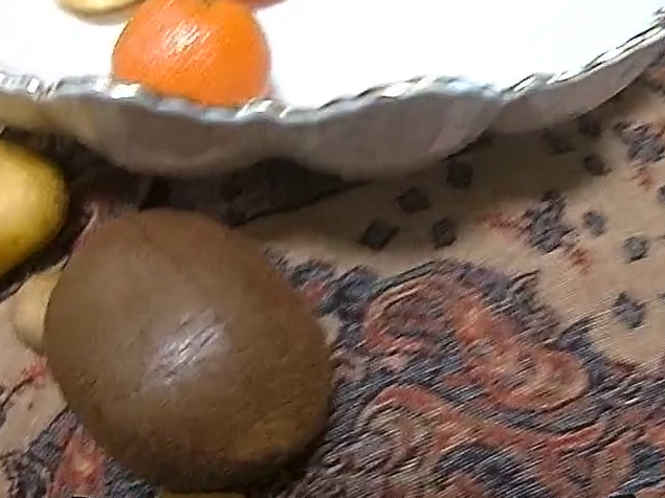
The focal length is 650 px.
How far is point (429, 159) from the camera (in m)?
0.145
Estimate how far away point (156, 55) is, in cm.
16.3
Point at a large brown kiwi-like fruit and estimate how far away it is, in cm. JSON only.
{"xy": [181, 344], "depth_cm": 11.0}
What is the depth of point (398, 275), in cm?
17.6
